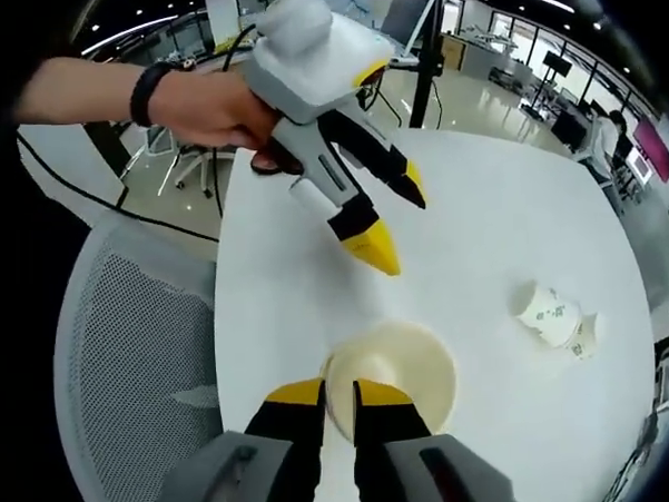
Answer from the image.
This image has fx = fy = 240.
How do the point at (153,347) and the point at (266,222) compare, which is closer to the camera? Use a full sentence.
Looking at the point at (153,347) and the point at (266,222), the camera sits closer to the point at (153,347).
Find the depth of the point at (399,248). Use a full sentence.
In this image, the depth of the point at (399,248) is roughly 11.1 inches.
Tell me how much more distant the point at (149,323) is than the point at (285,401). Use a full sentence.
The extra depth of the point at (149,323) over the point at (285,401) is 4.3 inches.
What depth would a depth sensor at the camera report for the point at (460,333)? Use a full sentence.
The depth of the point at (460,333) is 8.9 inches.
